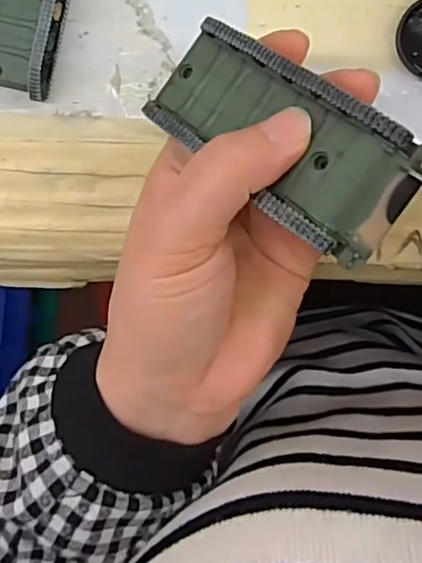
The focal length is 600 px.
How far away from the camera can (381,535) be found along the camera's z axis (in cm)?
20.0

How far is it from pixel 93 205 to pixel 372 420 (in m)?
0.149

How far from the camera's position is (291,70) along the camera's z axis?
0.179m

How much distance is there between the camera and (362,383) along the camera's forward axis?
0.313m

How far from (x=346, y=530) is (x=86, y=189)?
0.159 metres

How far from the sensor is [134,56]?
252 millimetres

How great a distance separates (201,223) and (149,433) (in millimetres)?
83

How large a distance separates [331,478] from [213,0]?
191 mm

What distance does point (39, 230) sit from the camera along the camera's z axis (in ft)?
0.868

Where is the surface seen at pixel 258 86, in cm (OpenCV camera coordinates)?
(1.6, -6.6, 19.2)

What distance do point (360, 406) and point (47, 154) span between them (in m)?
0.179

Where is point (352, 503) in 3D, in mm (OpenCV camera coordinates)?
(45, 66, 209)

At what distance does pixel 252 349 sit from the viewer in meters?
0.213

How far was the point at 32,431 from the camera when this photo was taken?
0.234m

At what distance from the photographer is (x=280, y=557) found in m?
0.194

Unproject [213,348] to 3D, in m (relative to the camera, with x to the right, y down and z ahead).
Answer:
(0.001, 0.020, 0.206)

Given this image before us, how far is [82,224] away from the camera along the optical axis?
266 mm
